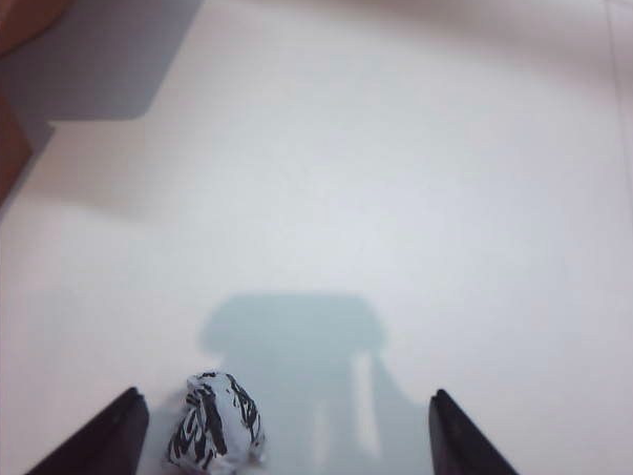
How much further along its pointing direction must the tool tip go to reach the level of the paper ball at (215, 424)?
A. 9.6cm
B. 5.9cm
B.
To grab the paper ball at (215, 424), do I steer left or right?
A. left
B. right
A.
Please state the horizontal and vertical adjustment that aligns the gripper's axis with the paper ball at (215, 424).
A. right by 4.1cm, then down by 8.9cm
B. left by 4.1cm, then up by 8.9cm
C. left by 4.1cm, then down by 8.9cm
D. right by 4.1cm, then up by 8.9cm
C.
